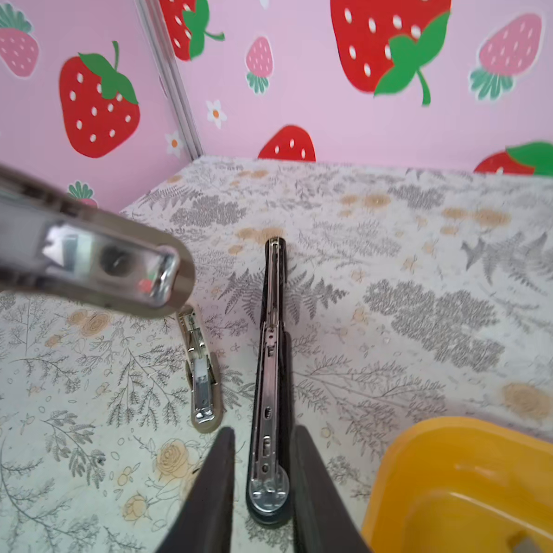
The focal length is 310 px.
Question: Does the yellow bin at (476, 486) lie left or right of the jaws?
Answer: Right.

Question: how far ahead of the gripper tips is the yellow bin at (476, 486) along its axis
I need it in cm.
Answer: 5.2 cm.

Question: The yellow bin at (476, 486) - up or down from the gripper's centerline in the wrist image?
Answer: Down.

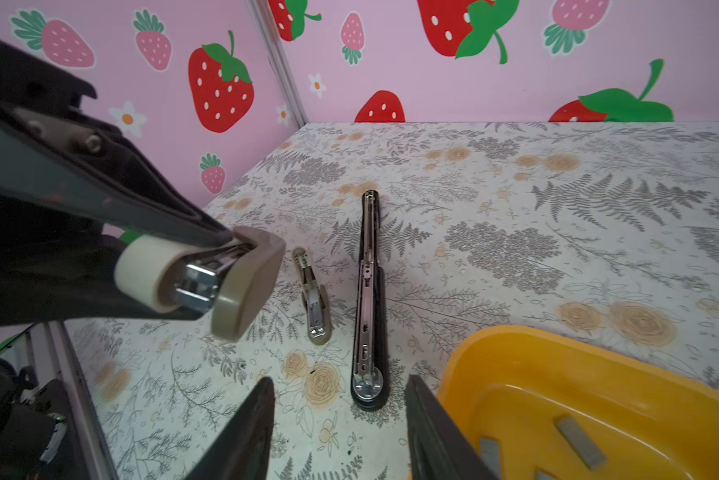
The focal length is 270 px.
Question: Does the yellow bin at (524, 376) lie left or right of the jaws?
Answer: Right.

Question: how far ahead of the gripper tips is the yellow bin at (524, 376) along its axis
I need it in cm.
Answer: 8.3 cm.

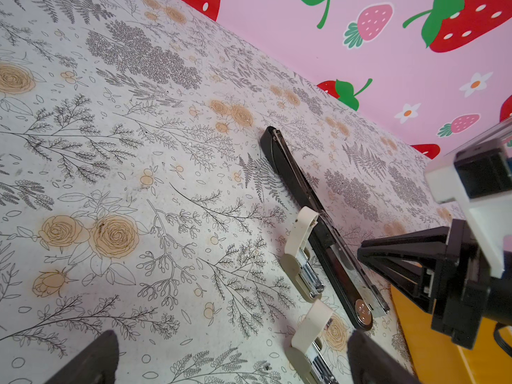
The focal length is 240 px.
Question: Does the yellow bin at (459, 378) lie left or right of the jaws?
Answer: Right.

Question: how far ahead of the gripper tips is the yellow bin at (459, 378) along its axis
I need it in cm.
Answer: 9.0 cm.

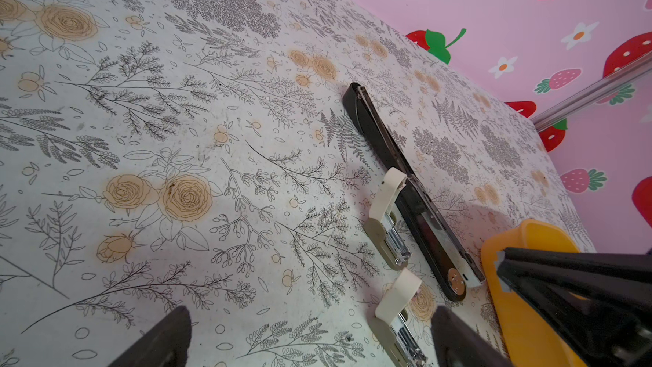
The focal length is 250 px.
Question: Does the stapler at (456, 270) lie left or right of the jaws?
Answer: Right.

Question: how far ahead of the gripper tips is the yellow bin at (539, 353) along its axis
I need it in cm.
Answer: 9.5 cm.

